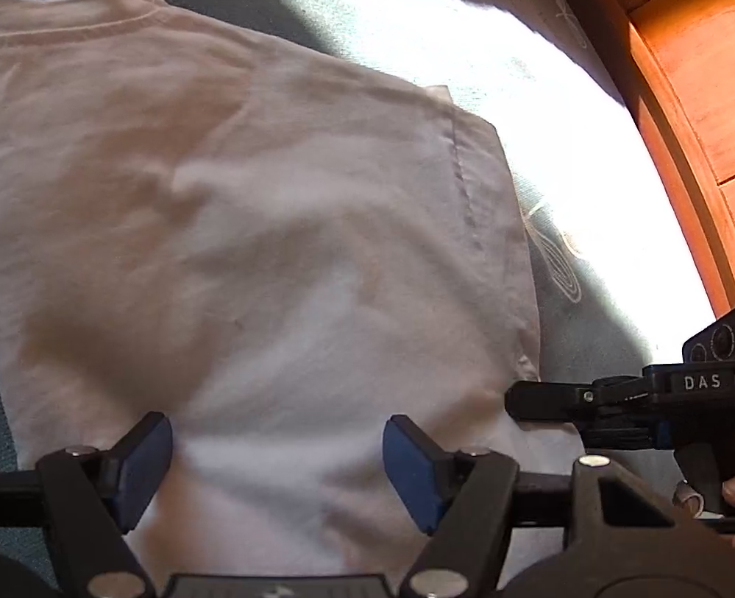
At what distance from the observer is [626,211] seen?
1.594 ft

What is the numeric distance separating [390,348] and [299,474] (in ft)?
0.18

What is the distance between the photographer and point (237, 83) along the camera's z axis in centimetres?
18.7

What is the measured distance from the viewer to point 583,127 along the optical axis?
0.48 meters

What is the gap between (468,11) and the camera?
0.40 metres

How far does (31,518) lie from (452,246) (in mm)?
186

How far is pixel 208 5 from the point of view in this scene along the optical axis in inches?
8.51

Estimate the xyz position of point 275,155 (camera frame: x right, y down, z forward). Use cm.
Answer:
(-3.2, -5.1, 18.9)

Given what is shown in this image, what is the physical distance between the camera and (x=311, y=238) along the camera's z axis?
0.609 ft

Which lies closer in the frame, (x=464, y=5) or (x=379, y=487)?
(x=379, y=487)

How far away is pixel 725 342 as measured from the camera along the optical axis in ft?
0.94

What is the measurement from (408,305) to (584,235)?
0.815 feet

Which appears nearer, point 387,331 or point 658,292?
point 387,331

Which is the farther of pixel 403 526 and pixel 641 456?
pixel 641 456

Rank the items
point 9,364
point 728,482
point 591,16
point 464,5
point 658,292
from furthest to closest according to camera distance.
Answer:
point 591,16, point 658,292, point 464,5, point 728,482, point 9,364

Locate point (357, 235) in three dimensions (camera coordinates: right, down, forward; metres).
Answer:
(-0.004, -0.023, 0.199)

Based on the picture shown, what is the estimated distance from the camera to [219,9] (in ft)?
0.72

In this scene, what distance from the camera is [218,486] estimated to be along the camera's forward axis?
0.15 metres

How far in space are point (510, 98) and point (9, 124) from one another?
1.162ft

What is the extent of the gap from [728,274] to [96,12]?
73.7 cm

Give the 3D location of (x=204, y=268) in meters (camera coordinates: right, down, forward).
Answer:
(-0.048, -0.009, 0.159)

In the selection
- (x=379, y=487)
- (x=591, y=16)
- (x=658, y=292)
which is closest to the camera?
(x=379, y=487)

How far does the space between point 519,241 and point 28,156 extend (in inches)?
8.29
